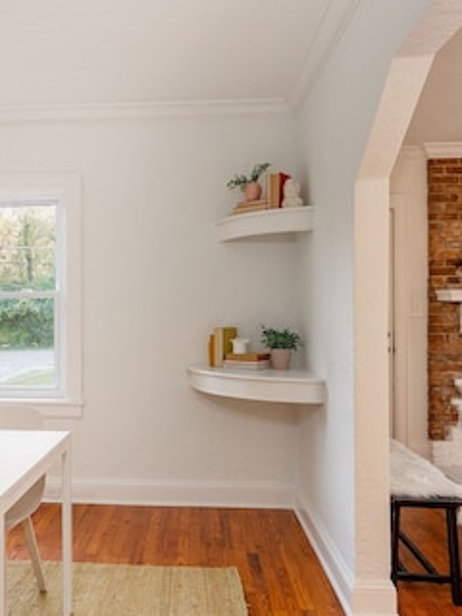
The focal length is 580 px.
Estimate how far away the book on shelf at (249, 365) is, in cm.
332.0
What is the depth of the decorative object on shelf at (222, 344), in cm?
349.4
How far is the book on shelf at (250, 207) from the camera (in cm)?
333.6
